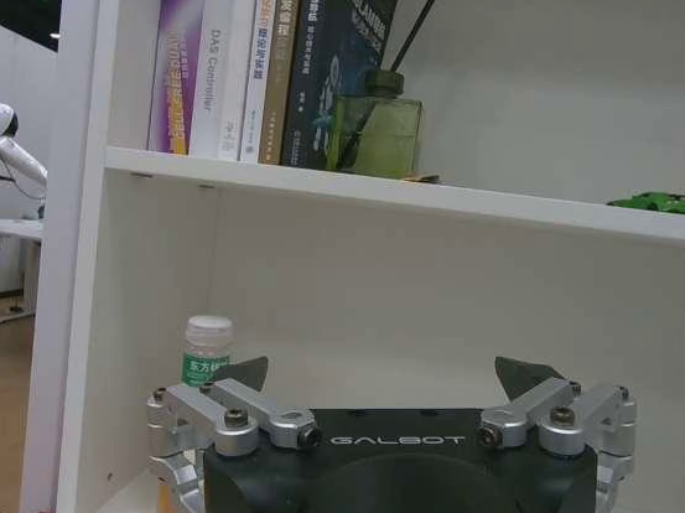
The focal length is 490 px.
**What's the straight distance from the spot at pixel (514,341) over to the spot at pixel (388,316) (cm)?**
Roughly 16.0 centimetres in a straight line.

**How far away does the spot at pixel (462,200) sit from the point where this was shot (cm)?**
About 36.8 centimetres.

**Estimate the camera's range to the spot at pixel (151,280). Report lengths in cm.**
51.6 centimetres.

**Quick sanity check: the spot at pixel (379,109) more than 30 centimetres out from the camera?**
yes

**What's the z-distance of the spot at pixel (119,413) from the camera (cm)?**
Close to 49.1 centimetres.

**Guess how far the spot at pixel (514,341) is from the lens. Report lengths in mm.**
Close to 598 millimetres.

